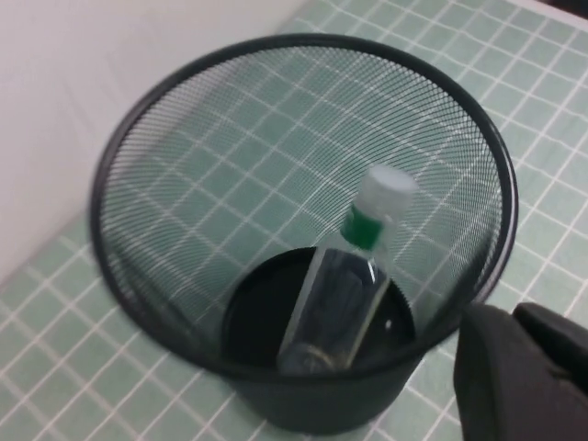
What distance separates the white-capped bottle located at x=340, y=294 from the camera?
41.5 cm
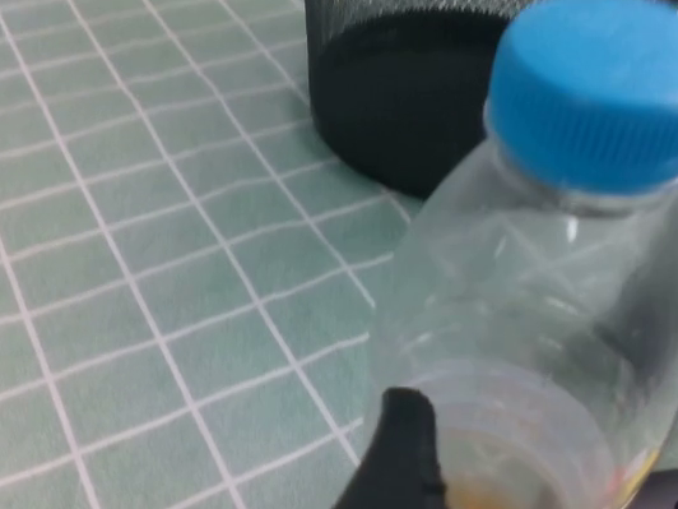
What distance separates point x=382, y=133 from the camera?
41.5 cm
